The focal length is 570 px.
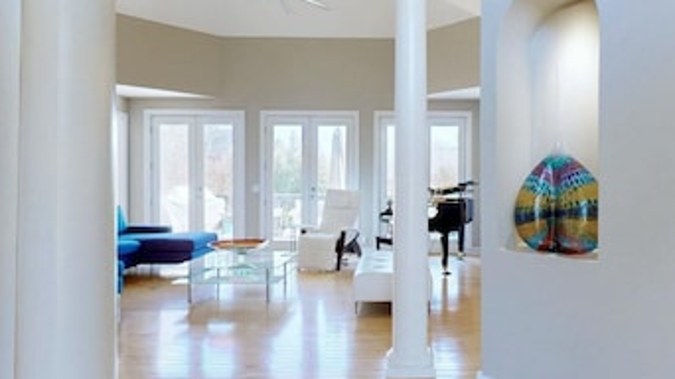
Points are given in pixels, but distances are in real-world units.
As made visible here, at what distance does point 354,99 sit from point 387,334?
206 inches

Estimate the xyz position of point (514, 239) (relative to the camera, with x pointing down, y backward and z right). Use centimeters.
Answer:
(30, -330, 106)

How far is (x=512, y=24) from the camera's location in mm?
3244

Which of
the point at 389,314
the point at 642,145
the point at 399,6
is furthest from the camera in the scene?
the point at 389,314

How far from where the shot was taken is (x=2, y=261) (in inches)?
88.4

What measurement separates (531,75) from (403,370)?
6.73ft

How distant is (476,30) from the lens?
764 cm

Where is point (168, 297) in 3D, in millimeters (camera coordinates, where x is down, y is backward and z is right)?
(1153, -6429, -1772)

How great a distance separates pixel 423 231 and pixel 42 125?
2.77 meters

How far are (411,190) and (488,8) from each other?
1.23 m

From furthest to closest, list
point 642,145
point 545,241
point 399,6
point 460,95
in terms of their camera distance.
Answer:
point 460,95, point 399,6, point 545,241, point 642,145

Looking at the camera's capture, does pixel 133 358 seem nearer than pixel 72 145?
No

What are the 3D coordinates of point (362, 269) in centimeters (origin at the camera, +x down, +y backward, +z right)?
(78, -559, 27)

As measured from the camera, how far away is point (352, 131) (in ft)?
30.5

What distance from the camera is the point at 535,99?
11.1 ft

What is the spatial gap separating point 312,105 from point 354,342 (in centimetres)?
542

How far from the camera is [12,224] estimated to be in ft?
7.34

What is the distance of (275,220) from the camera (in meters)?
9.45

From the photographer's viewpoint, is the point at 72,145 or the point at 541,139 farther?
the point at 541,139

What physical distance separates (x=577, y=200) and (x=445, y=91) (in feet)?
17.9

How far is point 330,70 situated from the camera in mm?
9214

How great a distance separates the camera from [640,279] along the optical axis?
2528 mm

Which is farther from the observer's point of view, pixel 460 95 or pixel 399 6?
pixel 460 95
